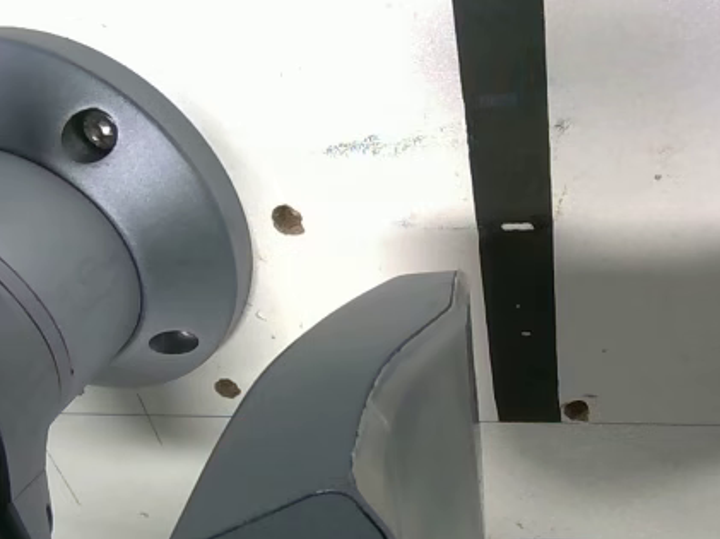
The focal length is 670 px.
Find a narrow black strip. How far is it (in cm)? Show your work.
Pixel: (508, 185)
Edge pixels: (470, 177), (549, 171)
Size in pixels = √((549 − 470)² + (177 − 171)²) = 79 px
Physical size ≈ 2.0 cm
Depth = focal length × physical size / size in pixels = 670 × 2.0 / 79 = 17.0 cm
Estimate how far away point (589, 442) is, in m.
0.217
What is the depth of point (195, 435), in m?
0.240
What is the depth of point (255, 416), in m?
0.086
